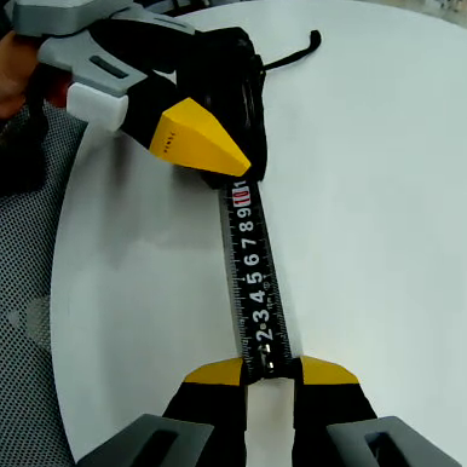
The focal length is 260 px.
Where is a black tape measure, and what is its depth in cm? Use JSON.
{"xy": [257, 300], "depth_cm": 11.7}
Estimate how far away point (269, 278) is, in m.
0.120
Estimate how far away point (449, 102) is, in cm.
20.0
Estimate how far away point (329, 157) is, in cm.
17.7
